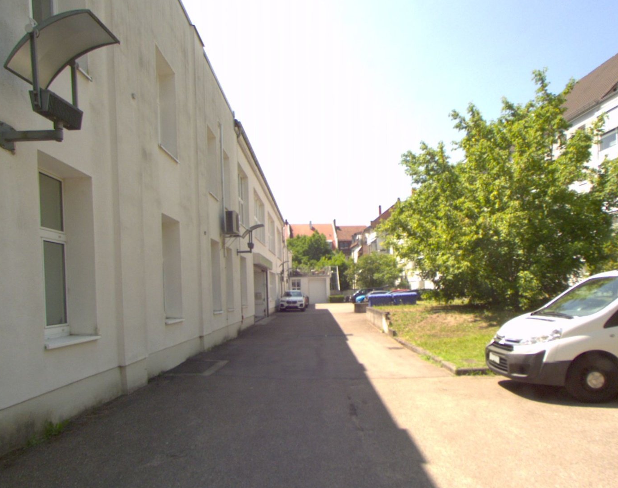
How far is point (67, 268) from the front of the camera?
5.73m

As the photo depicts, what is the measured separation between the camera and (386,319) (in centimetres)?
1497

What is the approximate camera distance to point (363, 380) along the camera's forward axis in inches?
299

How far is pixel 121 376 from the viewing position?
20.1ft

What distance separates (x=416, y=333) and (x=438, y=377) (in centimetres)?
581

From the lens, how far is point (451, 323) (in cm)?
1345

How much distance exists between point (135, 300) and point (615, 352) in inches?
281

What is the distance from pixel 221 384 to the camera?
757cm

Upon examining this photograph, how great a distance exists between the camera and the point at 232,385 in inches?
294

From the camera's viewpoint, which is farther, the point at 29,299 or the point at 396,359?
the point at 396,359

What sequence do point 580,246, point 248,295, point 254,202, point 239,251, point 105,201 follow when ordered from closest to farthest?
point 105,201, point 580,246, point 239,251, point 248,295, point 254,202

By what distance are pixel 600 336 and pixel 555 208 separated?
8.09 meters

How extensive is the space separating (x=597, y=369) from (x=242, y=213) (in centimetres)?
1745

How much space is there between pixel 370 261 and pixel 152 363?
57412mm

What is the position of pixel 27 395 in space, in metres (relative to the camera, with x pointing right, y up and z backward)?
(-3.06, -1.65, -4.27)

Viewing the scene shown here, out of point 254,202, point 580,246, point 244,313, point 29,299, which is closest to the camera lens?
point 29,299

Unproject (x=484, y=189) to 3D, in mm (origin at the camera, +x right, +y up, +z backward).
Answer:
(5747, 1714, -13730)

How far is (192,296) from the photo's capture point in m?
10.3

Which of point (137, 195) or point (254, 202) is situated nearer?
point (137, 195)

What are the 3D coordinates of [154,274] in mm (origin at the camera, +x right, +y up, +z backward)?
(-3031, -621, -7994)

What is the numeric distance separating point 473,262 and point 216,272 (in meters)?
8.18

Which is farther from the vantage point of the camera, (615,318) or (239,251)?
(239,251)

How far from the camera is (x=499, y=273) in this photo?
16144mm
